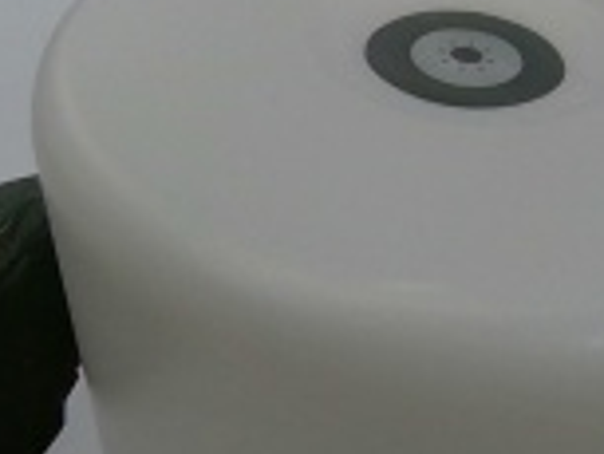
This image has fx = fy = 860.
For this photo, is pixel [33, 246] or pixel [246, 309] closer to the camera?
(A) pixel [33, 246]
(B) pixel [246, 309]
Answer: B
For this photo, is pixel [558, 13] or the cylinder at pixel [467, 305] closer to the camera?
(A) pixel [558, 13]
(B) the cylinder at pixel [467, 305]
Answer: B
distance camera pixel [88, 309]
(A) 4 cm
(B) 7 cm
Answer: B
